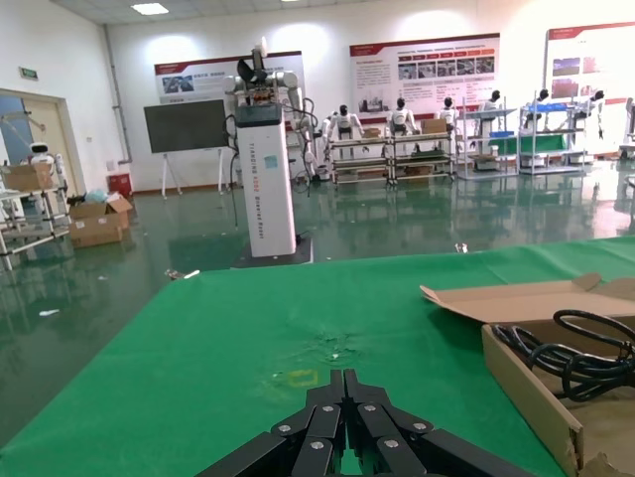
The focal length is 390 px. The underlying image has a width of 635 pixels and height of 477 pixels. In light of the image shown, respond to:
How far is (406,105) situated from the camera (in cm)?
632.3

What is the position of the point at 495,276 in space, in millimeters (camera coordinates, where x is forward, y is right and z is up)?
(798, 372, -83)

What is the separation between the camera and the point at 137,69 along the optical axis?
20.968 ft

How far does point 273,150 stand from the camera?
2737mm

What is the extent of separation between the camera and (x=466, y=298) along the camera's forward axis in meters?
0.69

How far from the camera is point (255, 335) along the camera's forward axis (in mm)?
640

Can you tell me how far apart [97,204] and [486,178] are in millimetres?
4992

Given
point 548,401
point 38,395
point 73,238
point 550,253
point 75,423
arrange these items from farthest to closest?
point 73,238 → point 38,395 → point 550,253 → point 75,423 → point 548,401

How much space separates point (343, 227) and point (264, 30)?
402.5 centimetres

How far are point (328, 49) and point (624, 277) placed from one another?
633.6 cm

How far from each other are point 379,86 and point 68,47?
475.1 centimetres

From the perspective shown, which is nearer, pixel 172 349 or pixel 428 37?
pixel 172 349

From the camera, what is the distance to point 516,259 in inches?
33.81

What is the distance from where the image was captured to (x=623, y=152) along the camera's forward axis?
596.1 cm

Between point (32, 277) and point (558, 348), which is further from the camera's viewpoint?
point (32, 277)

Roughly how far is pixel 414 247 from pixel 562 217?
1614 mm

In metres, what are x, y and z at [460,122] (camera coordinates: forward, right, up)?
(6.039, 2.276, 1.771)

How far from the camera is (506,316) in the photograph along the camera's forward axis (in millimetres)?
583

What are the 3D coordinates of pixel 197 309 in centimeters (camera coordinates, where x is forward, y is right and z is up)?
(74.9, -22.5, -14.0)

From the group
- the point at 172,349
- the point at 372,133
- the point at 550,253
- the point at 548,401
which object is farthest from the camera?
the point at 372,133

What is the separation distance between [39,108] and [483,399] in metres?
6.65

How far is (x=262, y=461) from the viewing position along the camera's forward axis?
10.9cm

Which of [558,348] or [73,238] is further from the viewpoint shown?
[73,238]
